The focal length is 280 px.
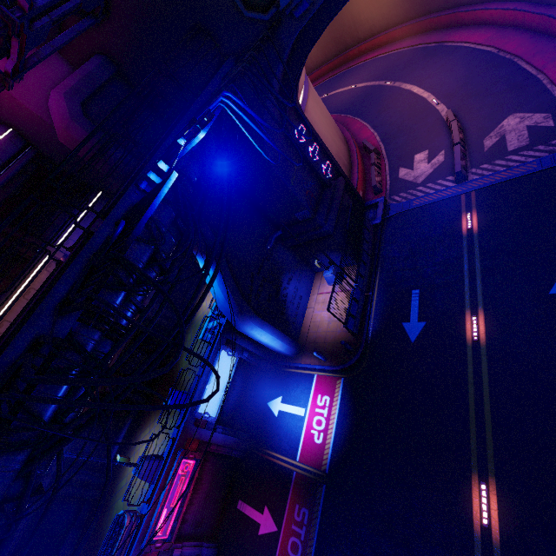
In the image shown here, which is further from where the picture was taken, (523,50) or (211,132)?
(523,50)

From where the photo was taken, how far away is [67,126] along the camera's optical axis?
10320mm

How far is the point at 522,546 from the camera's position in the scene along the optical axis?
8148 mm

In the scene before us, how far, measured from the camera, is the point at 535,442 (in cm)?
908

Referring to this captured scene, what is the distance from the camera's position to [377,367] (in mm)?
13875

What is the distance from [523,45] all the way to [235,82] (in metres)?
24.5

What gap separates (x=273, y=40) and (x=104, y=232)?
7110 millimetres

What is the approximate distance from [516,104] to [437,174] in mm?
5753

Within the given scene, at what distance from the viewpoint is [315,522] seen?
12.0 m

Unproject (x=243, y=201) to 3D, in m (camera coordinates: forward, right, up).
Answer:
(16.31, -2.01, 4.46)

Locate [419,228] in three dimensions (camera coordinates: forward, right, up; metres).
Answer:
(16.78, 8.52, 3.02)

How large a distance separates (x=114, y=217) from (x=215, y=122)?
6.14 m

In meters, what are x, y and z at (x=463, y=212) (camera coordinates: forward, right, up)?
(15.38, 10.26, 3.63)

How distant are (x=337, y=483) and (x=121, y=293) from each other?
12029 mm

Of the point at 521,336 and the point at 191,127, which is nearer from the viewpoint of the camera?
the point at 191,127

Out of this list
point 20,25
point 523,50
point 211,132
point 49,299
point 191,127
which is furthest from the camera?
point 523,50

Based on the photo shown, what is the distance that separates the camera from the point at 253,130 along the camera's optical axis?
1255 centimetres

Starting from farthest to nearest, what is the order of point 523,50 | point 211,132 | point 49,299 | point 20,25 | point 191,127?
point 523,50, point 211,132, point 20,25, point 49,299, point 191,127

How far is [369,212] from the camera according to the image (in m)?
20.2

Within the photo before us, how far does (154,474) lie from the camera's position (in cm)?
1254

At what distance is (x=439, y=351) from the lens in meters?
12.4

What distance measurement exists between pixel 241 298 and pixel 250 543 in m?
11.7

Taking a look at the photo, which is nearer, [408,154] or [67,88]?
[67,88]
